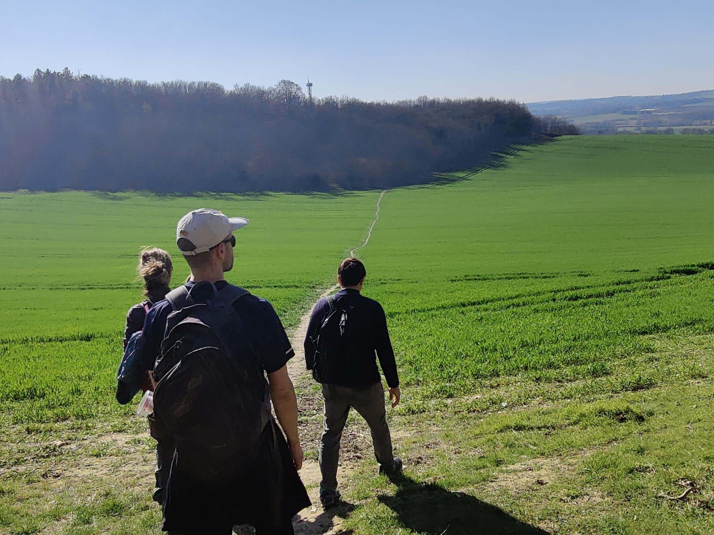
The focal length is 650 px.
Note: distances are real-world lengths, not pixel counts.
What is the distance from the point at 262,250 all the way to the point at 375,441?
32.7 meters

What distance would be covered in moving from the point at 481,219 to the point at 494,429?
43541 millimetres

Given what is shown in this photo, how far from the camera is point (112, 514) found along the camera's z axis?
21.7 feet

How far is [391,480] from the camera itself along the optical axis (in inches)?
265

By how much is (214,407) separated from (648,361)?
1041cm

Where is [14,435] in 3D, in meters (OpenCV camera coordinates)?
(-5.24, 2.58, 9.90)

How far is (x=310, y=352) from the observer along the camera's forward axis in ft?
21.0

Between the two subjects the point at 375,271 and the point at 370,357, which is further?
the point at 375,271

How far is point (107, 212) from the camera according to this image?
208 ft

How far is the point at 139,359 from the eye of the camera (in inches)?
176

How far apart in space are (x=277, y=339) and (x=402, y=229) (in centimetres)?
4427

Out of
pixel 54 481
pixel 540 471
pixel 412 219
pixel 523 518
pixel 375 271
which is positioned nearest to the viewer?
pixel 523 518

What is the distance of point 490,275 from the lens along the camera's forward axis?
27015 millimetres

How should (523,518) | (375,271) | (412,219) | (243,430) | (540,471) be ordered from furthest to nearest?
1. (412,219)
2. (375,271)
3. (540,471)
4. (523,518)
5. (243,430)

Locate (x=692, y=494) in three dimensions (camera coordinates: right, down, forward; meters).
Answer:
(2.87, 1.94, 5.54)

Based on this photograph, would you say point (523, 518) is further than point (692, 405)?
No

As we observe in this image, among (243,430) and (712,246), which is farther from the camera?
(712,246)

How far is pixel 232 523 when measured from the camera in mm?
3630

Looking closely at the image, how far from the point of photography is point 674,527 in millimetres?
5020

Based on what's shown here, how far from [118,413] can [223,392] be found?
27.0 feet

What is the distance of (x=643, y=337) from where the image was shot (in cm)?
1387

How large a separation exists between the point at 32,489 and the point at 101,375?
228 inches

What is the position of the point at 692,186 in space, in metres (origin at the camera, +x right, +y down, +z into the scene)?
(34.47, -8.34, 66.26)
